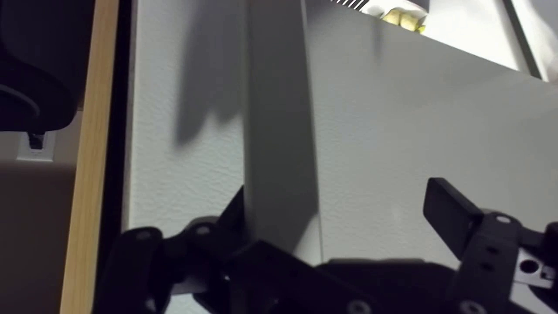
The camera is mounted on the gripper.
Measure the straight-line distance from point x=283, y=115 to point x=174, y=172. Give it in m. Tell me briefly. Roughly 0.144 m in a straight line.
Please report the distance between the lens and point x=463, y=281. Give it in m. Tell me briefly. I'd say 0.077 m.
Is point x=283, y=115 further away from the camera than point x=230, y=298? Yes.
camera to point x=99, y=162 distance pls
Give it in m. Tell me briefly. 0.233 m from the camera.
What's the spatial distance between point x=179, y=156 and point x=99, y=162 (m)? Tell me briefly. About 0.056 m.
What's the z-distance of point x=179, y=156 from the camera (m)? Tell me briefly. I'd estimate 0.255 m.
